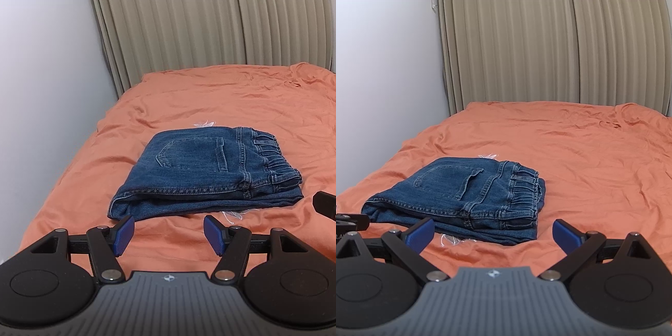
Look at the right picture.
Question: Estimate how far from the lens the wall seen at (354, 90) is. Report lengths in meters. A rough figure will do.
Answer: approx. 0.85 m

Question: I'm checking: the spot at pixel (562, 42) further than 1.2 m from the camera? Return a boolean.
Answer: true

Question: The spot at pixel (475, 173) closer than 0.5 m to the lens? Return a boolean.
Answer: true

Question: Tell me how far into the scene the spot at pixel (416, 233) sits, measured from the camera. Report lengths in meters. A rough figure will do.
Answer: approx. 0.10 m

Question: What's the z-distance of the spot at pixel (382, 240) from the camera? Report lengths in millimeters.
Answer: approx. 72 mm

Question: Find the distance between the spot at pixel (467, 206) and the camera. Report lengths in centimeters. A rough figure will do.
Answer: approx. 29 cm

